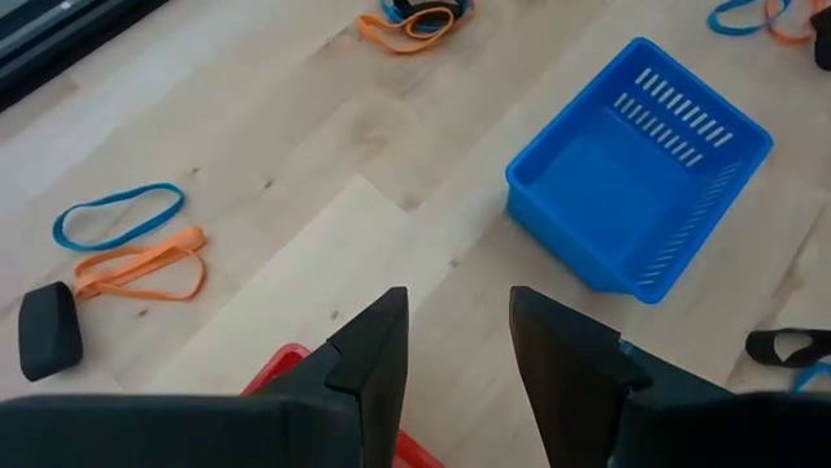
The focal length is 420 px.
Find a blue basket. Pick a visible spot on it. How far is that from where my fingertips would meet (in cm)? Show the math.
Where the fingertips would meet: at (458, 312), depth ≈ 11.0 cm
Blue basket: at (630, 174), depth ≈ 31.7 cm
Forward = object depth − fingertip depth = 31.7 − 11.0 = 20.7 cm
Right of the fingertips ≈ 15.0 cm
Down from the fingertips ≈ -6.7 cm
Straight-line distance = √(forward² + right² + down²) = √(20.7² + 15.0² + (-6.7)²) = 26.4 cm
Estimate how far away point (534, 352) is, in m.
0.088
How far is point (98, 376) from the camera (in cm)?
24.5
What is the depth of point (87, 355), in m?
0.248
